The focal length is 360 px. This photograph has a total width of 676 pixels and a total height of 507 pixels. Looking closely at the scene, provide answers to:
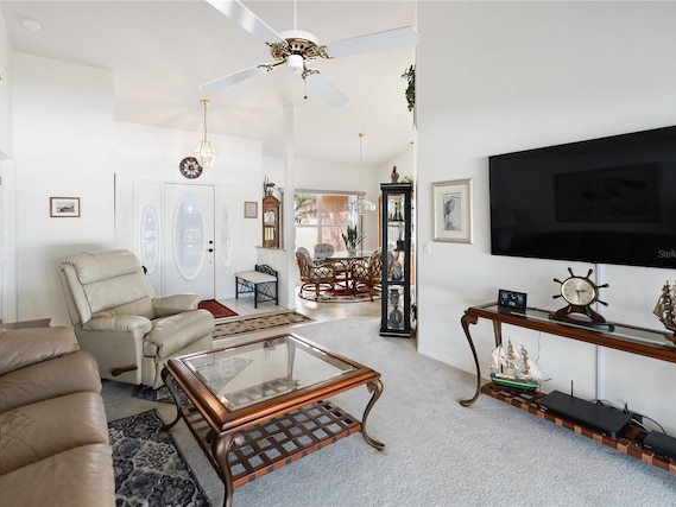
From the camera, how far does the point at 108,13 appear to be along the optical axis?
305 centimetres

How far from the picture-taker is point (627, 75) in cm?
224

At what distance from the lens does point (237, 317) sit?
5.00 meters

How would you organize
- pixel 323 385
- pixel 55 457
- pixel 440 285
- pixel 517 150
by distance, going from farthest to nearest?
1. pixel 440 285
2. pixel 517 150
3. pixel 323 385
4. pixel 55 457

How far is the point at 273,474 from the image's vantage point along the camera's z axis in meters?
1.88

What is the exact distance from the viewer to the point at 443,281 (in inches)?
133

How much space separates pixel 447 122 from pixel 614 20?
4.09 feet

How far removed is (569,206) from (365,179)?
22.2ft

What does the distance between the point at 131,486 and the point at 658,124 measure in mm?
3442

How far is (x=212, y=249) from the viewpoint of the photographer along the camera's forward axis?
20.3 ft

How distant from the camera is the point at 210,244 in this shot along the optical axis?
6157 millimetres

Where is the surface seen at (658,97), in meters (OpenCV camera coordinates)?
(1.82, -0.89, 2.14)

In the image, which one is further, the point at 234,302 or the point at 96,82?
the point at 234,302

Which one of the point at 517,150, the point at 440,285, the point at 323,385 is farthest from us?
the point at 440,285

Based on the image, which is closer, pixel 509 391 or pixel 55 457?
pixel 55 457

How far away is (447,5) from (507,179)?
1685mm

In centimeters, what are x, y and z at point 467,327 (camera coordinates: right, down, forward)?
(94, 54, 266)

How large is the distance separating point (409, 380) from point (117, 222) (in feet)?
15.6

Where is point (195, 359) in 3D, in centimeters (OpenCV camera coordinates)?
(-92, 68, 226)

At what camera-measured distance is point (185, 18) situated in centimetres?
317

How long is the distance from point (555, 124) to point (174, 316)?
330 cm

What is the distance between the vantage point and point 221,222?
6240 mm
